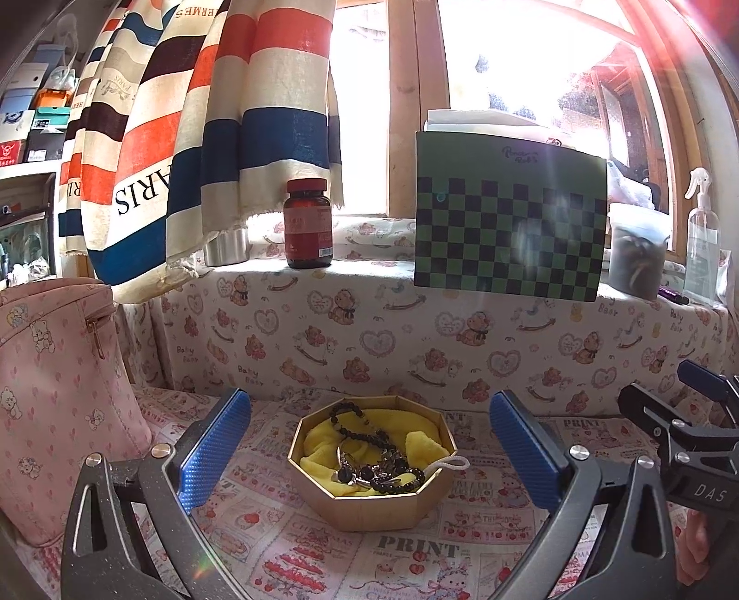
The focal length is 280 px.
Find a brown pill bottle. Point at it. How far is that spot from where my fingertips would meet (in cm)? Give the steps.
Where the fingertips would meet: at (367, 381), depth ≈ 13.1 cm
Brown pill bottle: at (309, 225), depth ≈ 29.6 cm
Forward = object depth − fingertip depth = 29.6 − 13.1 = 16.5 cm
Right of the fingertips ≈ -6.3 cm
Down from the fingertips ≈ -12.5 cm
Distance = √(forward² + right² + down²) = √(16.5² + (-6.3)² + (-12.5)²) = 21.6 cm
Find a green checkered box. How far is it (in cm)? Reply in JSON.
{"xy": [507, 221], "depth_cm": 20.0}
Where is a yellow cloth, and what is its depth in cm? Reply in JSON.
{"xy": [416, 446], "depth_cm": 18.1}
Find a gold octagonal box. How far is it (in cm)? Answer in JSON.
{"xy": [369, 508], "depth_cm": 14.1}
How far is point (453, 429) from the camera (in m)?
0.26
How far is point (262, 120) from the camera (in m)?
0.22
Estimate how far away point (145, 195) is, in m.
0.28
